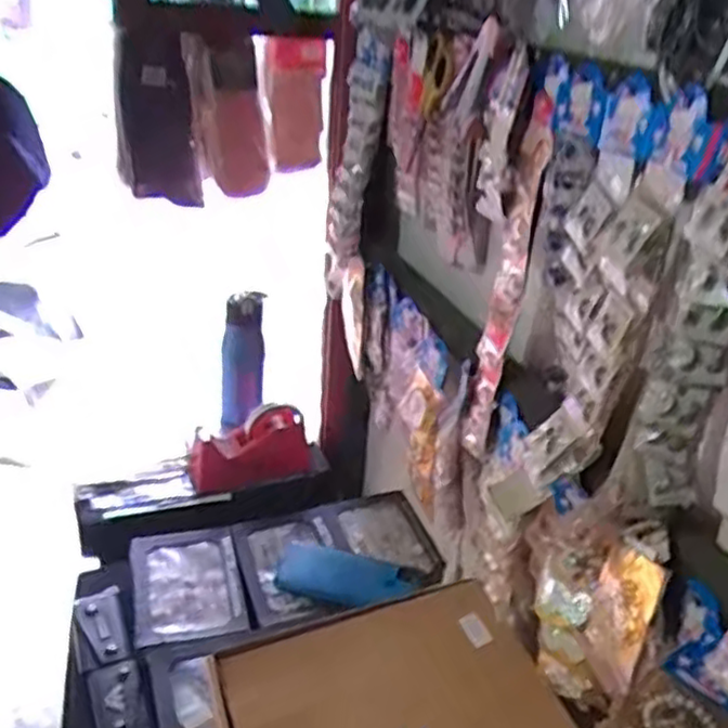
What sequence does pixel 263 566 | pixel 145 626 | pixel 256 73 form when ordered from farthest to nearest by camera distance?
1. pixel 256 73
2. pixel 263 566
3. pixel 145 626

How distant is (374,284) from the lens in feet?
2.786

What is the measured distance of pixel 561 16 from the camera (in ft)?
1.915

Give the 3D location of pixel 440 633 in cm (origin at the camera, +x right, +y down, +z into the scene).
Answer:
(6.8, 24.0, 68.0)

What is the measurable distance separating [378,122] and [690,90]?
1.482ft

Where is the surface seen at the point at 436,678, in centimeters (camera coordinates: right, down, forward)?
(6.1, 26.7, 64.9)

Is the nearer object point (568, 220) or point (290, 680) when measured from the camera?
point (568, 220)

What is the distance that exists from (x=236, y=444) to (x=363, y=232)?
13.73 inches

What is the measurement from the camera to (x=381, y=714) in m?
0.618

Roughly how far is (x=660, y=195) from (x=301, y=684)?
464 millimetres

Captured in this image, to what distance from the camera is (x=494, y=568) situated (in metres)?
0.648

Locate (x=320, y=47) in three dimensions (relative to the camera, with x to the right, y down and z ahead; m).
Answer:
(-0.063, -0.455, 1.097)

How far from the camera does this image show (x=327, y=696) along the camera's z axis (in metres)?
0.627

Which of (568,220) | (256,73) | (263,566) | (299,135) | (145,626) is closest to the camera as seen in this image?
(568,220)

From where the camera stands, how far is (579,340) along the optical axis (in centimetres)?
53.2

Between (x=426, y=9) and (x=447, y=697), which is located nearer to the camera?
(x=447, y=697)

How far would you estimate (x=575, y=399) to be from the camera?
527mm

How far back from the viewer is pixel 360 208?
2.813 ft

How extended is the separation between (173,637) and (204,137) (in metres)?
0.670

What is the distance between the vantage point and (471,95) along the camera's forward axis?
2.006 ft

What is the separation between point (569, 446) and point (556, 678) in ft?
0.693

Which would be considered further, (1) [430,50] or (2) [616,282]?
(1) [430,50]

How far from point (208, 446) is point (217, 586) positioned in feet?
0.714
